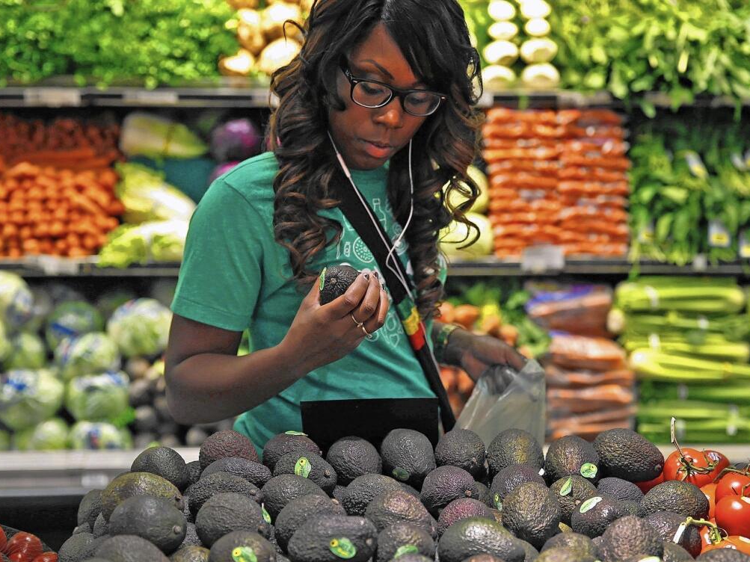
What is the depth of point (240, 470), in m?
1.324
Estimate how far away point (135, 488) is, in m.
1.217
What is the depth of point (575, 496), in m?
1.297
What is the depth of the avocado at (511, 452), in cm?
143.3
